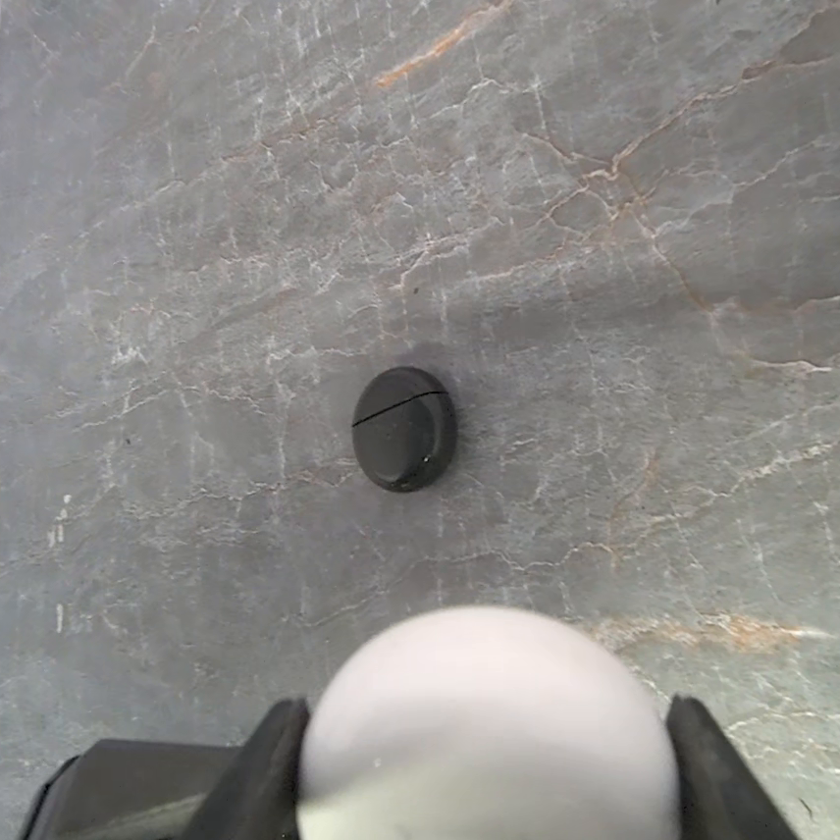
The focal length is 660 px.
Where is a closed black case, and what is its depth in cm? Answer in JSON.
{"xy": [405, 429], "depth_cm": 27.2}
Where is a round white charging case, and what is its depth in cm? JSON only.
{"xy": [489, 782], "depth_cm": 7.5}
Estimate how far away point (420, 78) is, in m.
0.311
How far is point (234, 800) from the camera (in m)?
0.073
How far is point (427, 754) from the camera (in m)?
0.075
